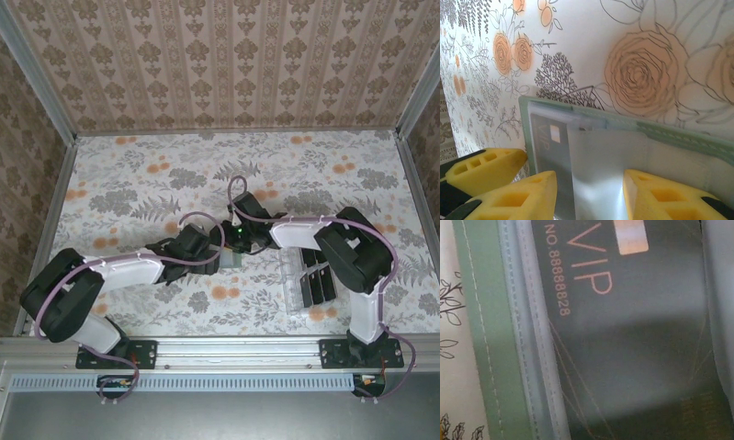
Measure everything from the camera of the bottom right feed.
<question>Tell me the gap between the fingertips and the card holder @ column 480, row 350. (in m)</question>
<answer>0.040 metres</answer>
